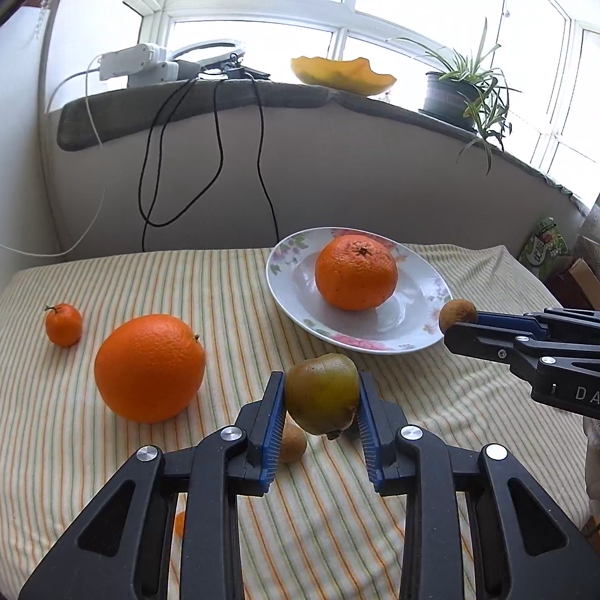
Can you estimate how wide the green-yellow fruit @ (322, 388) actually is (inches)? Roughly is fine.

Roughly 1 inch

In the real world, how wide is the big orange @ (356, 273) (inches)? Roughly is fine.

Roughly 3 inches

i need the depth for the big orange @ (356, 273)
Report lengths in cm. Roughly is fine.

Roughly 22 centimeters

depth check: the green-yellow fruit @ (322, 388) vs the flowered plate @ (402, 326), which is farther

The flowered plate

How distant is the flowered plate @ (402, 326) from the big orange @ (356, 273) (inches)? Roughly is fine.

Roughly 3 inches

